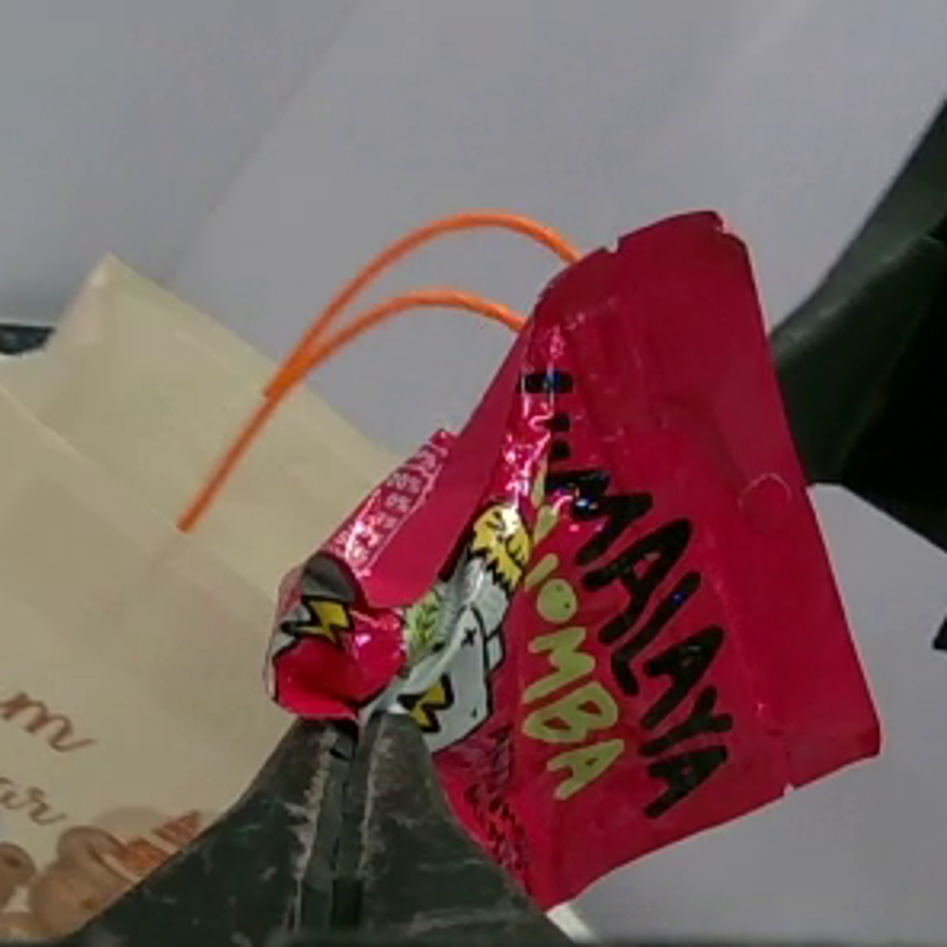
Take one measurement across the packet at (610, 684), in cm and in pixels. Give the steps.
Actual size ≈ 6.5 cm
Opposite edges: (479, 408), (683, 838)
Size in the image = √((683 − 479)² + (838 − 408)²) = 476 px
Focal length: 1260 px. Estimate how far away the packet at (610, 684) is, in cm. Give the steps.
Depth = focal length × actual size / size in the image = 1260 × 6.5 / 476 = 17.2 cm
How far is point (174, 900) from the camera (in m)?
0.088
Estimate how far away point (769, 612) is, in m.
0.162
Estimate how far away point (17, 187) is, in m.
0.801
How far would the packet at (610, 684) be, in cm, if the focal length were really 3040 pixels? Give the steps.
Depth = focal length × actual size / size in the image = 3040 × 6.5 / 476 = 41.5 cm
